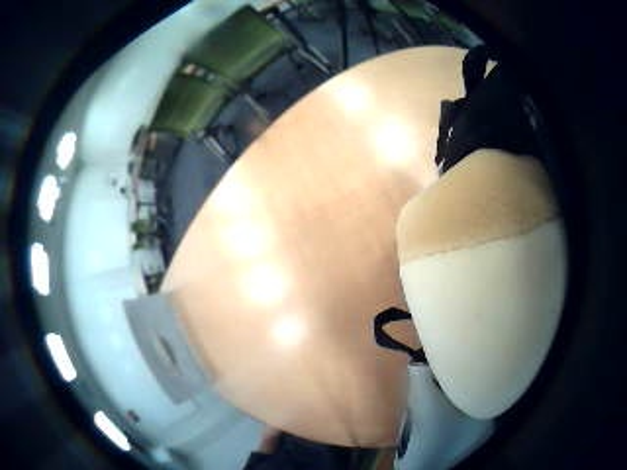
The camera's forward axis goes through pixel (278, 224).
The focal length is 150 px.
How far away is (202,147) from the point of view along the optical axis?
140.0cm

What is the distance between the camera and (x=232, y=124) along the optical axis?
1.121 m

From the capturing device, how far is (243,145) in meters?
1.036

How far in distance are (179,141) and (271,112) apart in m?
1.713

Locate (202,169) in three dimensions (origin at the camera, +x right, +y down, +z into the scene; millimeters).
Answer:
(-765, -562, 1382)

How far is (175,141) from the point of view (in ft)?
5.698

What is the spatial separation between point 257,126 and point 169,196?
6.028 ft

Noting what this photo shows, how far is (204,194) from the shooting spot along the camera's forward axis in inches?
52.99

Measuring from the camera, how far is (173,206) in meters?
1.851

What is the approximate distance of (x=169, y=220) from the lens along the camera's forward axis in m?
1.822

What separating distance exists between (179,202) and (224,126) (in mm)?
1176

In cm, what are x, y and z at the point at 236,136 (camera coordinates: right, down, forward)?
(-34.2, -71.6, 108.8)

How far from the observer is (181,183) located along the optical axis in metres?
1.701

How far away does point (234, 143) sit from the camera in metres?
1.103

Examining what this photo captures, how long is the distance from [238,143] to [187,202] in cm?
97.4

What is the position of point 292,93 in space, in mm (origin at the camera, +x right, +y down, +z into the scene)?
(91, -849, 775)
